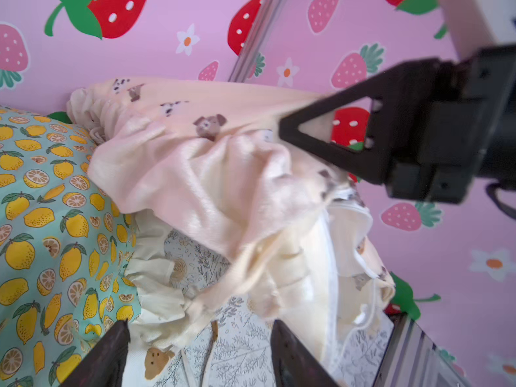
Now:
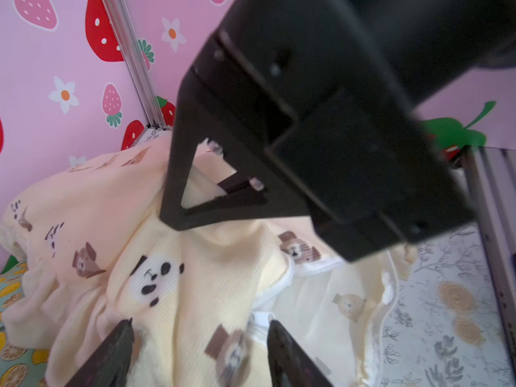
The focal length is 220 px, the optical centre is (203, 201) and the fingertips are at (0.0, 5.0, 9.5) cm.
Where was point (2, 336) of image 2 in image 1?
[71, 166]
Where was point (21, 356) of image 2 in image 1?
[84, 190]
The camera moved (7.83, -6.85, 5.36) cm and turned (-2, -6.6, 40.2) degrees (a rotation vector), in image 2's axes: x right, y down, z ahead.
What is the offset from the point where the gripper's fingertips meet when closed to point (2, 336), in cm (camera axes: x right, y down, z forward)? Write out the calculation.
In image 1: (71, 166)
Lens distortion: small
Corrected for the turn = (71, 166) rotated by (2, 6.6, -40.2) degrees = (107, 241)
Shift in x = 107 - 2 = 105 px
Pixels from centre = 107 - 203 = -96 px
Depth = (focal length · move right - pixels from centre · move ahead) / shift = (220 · 7.83 - (-96) · 5.36) / 105 = (1722.6 - (-514.56)) / 105 = 2237.16 / 105 = 21.3 cm
Right of the camera ≈ -19.6 cm
Down from the camera ≈ 12.3 cm
From the fingertips = (right, down, depth) - fingertips = (-19.6, 12.3, 21.3) - (0.0, 5.0, 9.5) = (-19.6, 7.3, 11.8) cm
Between the fingers? no
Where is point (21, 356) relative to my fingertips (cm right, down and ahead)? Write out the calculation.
In image 1: (84, 190)
Lens distortion: small
Corrected for the turn = (84, 190) rotated by (2, 6.6, -40.2) degrees = (131, 251)
Shift in x = 131 - 21 = 110 px
Pixels from centre = 131 - 203 = -72 px
Depth = (focal length · move right - pixels from centre · move ahead) / shift = (220 · 7.83 - (-72) · 5.36) / 110 = (1722.6 - (-385.92)) / 110 = 2108.52 / 110 = 19.2 cm
Right of the camera ≈ -16.0 cm
Down from the camera ≈ 12.7 cm
From the fingertips = (right, down, depth) - fingertips = (-16.0, 12.7, 19.2) - (0.0, 5.0, 9.5) = (-16.0, 7.7, 9.7) cm
Between the fingers? no
